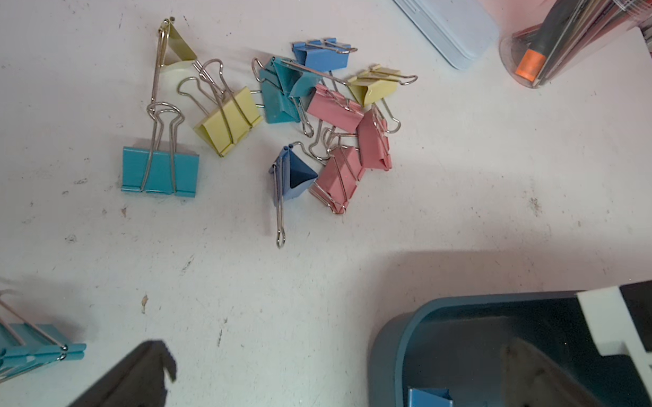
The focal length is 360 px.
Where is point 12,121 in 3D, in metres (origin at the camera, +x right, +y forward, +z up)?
(-0.222, 0.251, 0.056)

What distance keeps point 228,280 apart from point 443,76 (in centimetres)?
32.4

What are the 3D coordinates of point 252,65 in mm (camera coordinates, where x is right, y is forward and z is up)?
(-69, 326, 124)

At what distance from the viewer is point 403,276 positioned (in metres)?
0.33

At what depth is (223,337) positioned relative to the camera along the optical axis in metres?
0.27

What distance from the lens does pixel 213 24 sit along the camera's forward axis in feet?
1.06

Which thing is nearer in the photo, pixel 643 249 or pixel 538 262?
pixel 538 262

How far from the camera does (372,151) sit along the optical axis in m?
0.33

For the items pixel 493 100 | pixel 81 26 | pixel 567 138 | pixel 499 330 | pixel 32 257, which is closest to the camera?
pixel 32 257

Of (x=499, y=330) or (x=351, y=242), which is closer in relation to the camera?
(x=351, y=242)

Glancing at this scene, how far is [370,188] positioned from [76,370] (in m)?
0.25

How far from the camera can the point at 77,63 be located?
0.27 metres

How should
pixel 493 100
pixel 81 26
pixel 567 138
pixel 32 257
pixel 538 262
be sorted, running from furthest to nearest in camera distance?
pixel 567 138, pixel 493 100, pixel 538 262, pixel 81 26, pixel 32 257

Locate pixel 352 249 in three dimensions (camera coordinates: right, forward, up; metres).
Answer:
(0.024, 0.319, -0.036)

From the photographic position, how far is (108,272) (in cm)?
25.2

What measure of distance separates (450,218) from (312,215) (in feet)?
0.49

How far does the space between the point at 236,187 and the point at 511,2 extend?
0.50 meters

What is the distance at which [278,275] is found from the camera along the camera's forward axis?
11.47 inches

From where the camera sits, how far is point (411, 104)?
385 millimetres

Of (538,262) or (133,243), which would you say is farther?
(538,262)

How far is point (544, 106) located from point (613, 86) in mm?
188

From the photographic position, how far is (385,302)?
31.7 centimetres

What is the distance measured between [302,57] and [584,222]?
15.12 inches
